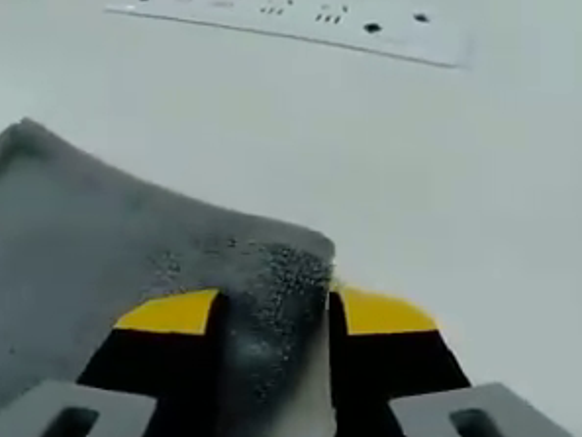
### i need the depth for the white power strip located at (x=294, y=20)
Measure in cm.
24.7

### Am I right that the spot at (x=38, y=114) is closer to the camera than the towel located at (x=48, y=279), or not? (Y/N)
N

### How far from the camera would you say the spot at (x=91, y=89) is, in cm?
23.4

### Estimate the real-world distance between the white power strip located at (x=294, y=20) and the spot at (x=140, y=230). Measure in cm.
17.5

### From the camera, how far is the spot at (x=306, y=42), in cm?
23.1

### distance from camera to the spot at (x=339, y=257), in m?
0.153

